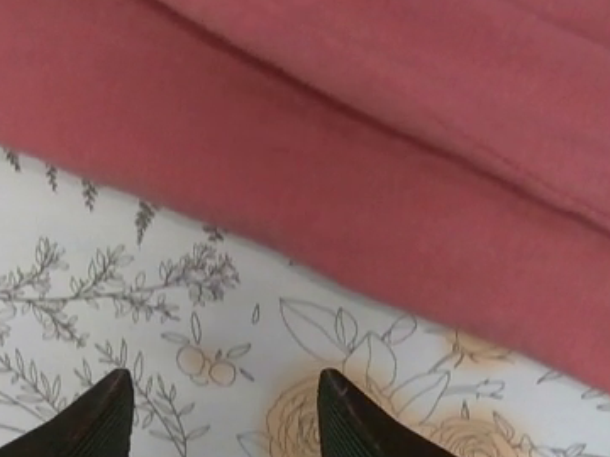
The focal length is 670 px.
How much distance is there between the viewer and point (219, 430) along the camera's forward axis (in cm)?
20.2

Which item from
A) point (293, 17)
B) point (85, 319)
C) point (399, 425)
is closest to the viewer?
point (399, 425)

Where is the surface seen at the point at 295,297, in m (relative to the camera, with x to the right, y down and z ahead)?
(-0.003, 0.020, 0.195)

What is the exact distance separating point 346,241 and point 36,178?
0.094m

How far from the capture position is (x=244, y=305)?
196 millimetres

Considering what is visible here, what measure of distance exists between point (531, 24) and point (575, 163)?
0.122ft

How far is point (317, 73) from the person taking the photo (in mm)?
182

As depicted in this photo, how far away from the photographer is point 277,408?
20.0 centimetres

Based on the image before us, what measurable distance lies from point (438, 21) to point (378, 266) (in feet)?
0.212

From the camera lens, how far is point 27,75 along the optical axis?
184 mm

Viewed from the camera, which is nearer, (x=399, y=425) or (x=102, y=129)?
(x=399, y=425)

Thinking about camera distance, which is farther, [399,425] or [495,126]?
[495,126]

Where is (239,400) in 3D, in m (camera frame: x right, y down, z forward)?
(-0.020, 0.053, 0.200)

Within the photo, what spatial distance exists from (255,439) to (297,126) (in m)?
0.095

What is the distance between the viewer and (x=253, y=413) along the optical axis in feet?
0.658

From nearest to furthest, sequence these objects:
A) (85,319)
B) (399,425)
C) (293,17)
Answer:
(399,425) < (293,17) < (85,319)

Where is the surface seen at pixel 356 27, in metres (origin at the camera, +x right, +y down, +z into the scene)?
(0.013, -0.051, 0.180)

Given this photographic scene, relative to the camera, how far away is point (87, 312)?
200 millimetres

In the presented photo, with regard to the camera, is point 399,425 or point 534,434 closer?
point 399,425

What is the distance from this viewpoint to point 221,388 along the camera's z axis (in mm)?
200

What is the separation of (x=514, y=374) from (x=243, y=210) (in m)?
0.090

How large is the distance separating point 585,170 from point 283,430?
0.365 ft

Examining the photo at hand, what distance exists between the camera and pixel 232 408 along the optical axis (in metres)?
0.201
